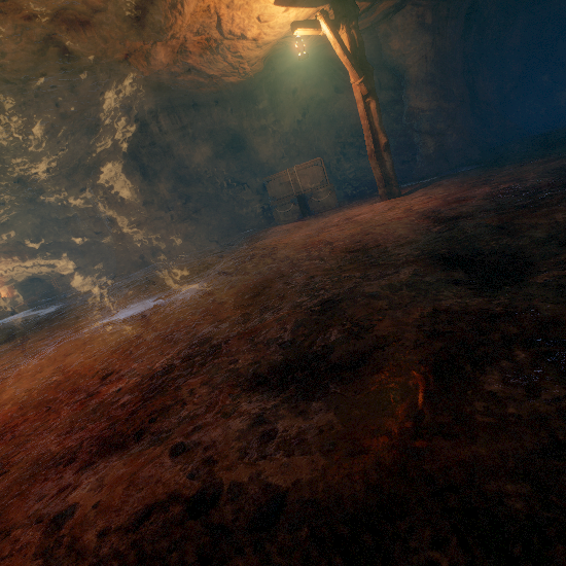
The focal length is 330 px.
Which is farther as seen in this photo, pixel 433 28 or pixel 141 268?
pixel 141 268

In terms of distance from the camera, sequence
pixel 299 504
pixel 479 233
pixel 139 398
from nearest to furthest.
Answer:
pixel 299 504
pixel 139 398
pixel 479 233

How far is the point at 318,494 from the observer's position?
1.08 meters

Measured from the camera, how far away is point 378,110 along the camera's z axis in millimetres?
7527

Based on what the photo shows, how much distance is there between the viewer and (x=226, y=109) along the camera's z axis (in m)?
12.7

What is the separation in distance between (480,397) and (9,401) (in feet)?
12.3

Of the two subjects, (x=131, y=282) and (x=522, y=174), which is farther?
(x=131, y=282)

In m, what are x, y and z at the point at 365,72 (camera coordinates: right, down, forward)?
(1.91, -4.85, 7.35)

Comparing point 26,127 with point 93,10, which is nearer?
point 93,10

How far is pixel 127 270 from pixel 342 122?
10.3 m

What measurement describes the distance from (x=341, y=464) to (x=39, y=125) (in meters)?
12.7

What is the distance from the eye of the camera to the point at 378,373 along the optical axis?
1.64 metres

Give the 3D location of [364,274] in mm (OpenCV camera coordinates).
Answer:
(787, -89, 3144)

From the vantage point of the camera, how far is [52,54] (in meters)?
6.32

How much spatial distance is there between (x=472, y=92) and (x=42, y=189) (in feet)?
56.6

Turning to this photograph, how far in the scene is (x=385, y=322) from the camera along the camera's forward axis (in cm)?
207

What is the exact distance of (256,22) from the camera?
23.1ft

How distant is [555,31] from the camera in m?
12.7

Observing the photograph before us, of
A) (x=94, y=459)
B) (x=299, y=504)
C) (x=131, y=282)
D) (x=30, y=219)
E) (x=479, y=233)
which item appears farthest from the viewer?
(x=30, y=219)

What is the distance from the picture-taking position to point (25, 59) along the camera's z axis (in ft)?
20.2

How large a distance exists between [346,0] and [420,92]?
4.38 meters

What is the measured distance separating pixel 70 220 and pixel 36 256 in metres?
4.16

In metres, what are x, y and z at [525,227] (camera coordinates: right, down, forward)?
(2.13, -0.49, 2.83)
